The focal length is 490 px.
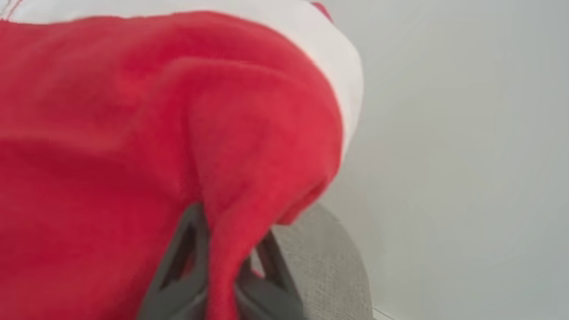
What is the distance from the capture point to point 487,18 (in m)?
0.39

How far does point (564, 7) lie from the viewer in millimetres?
373

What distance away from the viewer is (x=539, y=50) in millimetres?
400

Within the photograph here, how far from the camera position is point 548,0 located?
0.37 metres

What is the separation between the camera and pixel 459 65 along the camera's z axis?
1.388 feet

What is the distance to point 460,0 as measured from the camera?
15.06 inches

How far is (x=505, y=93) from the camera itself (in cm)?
43.3
